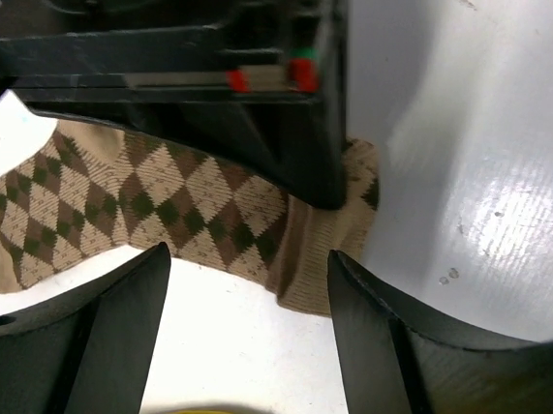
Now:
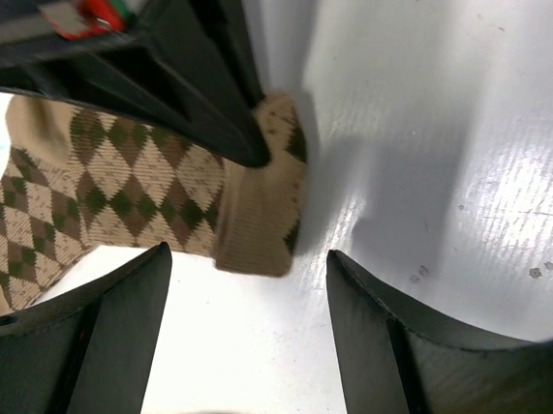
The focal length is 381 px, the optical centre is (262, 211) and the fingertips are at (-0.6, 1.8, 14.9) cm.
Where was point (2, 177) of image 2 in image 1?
[36, 153]
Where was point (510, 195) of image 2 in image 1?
[547, 206]
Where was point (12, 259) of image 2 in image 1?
[29, 236]
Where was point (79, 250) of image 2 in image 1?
[108, 245]
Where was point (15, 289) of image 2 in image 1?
[26, 266]
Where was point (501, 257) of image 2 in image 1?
[532, 265]
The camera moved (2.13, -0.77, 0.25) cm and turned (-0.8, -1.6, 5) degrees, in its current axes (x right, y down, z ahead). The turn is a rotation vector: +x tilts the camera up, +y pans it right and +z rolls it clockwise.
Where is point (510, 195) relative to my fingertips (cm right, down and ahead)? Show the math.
Match in image 1: (547, 206)
Lens distortion: small
Corrected for the turn = (547, 206) rotated by (0.8, 1.6, -5) degrees = (562, 175)
Disparity in x = 562 - 510 = 52 px
Pixels from centre = 562 - 262 = 300 px
Depth = (focal length * move right - pixels from centre * move ahead) / disparity = (381 * 2.13 - 300 * 0.25) / 52 = (811.53 - 75) / 52 = 736.53 / 52 = 14.2 cm
Right of the camera ≈ 9.4 cm
Down from the camera ≈ -0.6 cm
Offset = (right, down, depth) - fingertips = (9.4, -0.6, 14.2) - (-0.6, 1.8, 14.9) = (10.0, -2.4, -0.7) cm
Between the fingers? no
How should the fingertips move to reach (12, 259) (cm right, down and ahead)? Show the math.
Match in image 1: (29, 236)
Lens distortion: small
Corrected for the turn = (29, 236) rotated by (0.8, 1.6, -5) degrees = (46, 250)
Disparity in x = 46 - 12 = 34 px
Pixels from centre = 46 - 262 = -216 px
Depth = (focal length * move right - pixels from centre * move ahead) / disparity = (381 * 2.13 - (-216) * 0.25) / 34 = (811.53 - (-54)) / 34 = 865.53 / 34 = 25.5 cm
Right of the camera ≈ -17.1 cm
Down from the camera ≈ 3.3 cm
Offset = (right, down, depth) - fingertips = (-17.1, 3.3, 25.5) - (-0.6, 1.8, 14.9) = (-16.5, 1.5, 10.6) cm
Between the fingers? no
